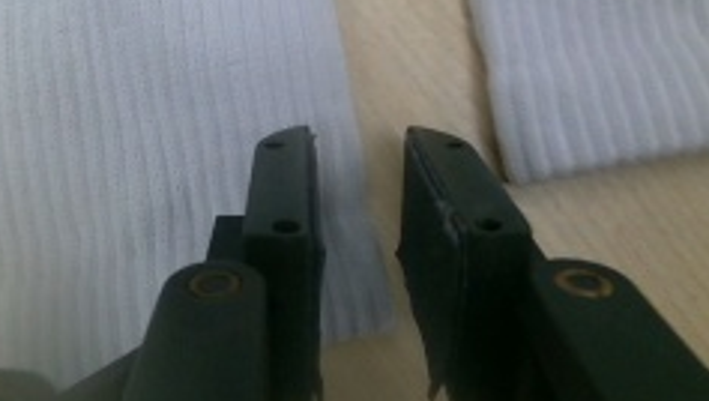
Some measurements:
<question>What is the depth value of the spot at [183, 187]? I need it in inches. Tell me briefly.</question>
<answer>Close to 4.2in.</answer>
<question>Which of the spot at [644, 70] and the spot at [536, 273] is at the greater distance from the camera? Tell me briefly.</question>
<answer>It's the spot at [644, 70].</answer>
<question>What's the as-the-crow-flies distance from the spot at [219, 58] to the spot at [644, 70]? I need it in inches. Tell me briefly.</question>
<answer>About 3.0in.</answer>
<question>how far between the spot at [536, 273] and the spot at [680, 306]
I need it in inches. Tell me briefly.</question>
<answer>My estimate is 2.5in.</answer>
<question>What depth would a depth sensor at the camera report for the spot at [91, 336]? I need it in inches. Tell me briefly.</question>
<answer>Roughly 4.1in from the viewpoint.</answer>
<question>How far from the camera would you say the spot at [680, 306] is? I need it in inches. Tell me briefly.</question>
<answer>About 4.8in.</answer>
